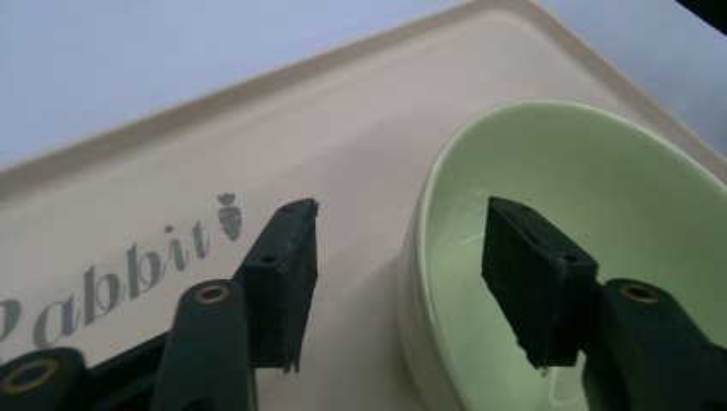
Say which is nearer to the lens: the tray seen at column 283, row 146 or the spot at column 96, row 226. spot at column 96, row 226
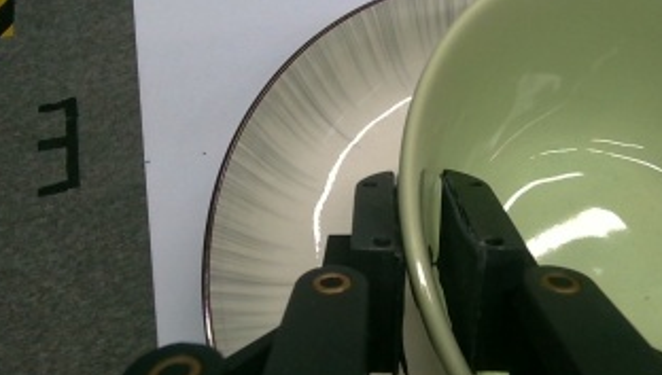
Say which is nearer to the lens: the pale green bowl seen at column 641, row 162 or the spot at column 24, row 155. pale green bowl seen at column 641, row 162
